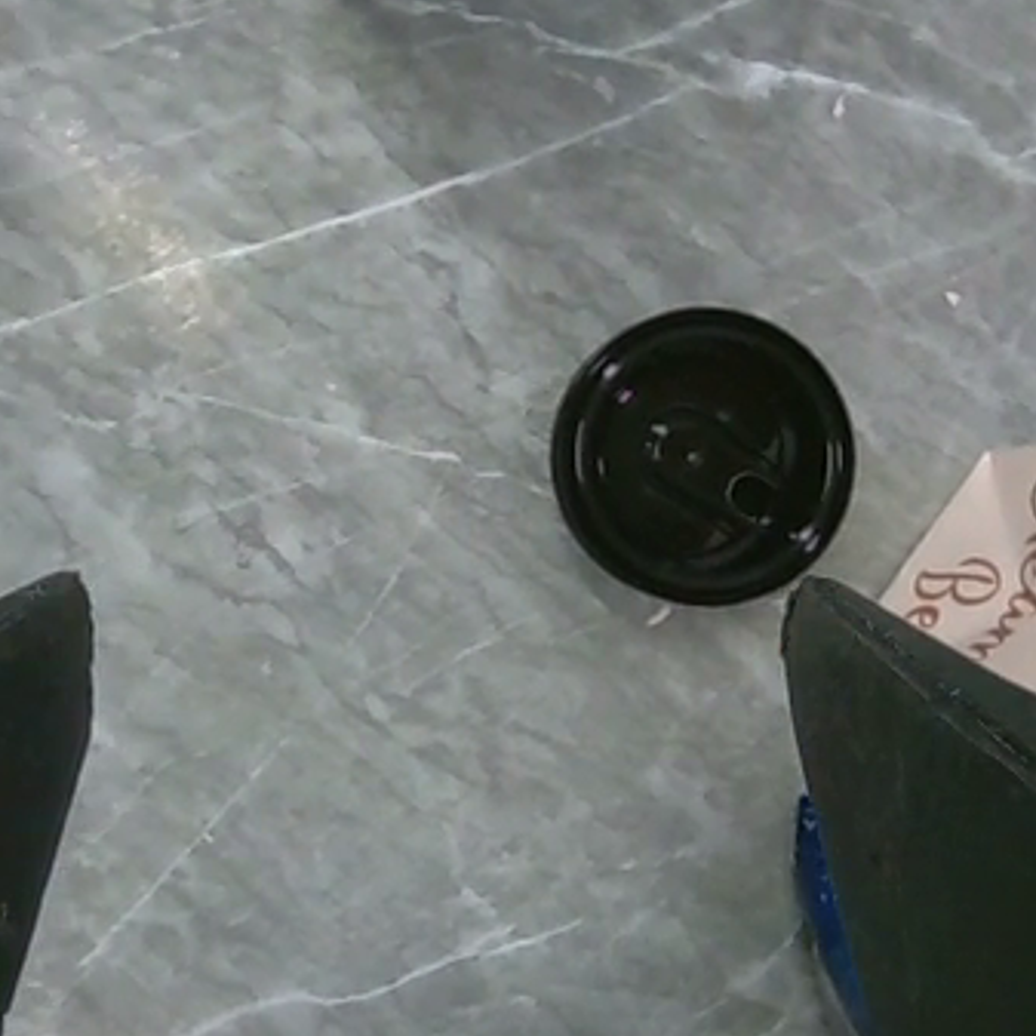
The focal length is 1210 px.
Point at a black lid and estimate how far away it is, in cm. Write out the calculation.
Location: (699, 431)
Opposite edges: (551, 456), (853, 456)
Span in pixels = 853 - 551 = 302 px
Actual span ≈ 9.1 cm
Depth = focal length · actual span / span in pixels = 1210 · 9.1 / 302 = 36.5 cm
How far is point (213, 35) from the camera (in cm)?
38.4
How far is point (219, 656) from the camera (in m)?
0.368
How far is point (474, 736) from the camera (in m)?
0.380
